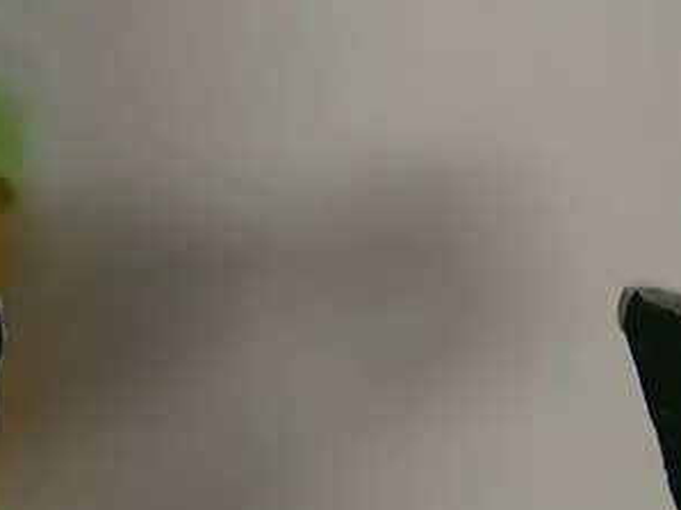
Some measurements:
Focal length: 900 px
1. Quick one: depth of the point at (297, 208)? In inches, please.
5.8 in
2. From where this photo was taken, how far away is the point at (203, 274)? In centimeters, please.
13.9 cm
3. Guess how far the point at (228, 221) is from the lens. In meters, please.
0.143 m
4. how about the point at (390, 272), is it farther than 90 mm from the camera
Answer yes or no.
yes
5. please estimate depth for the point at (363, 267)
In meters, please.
0.146 m
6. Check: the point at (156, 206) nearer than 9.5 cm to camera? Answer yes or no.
no
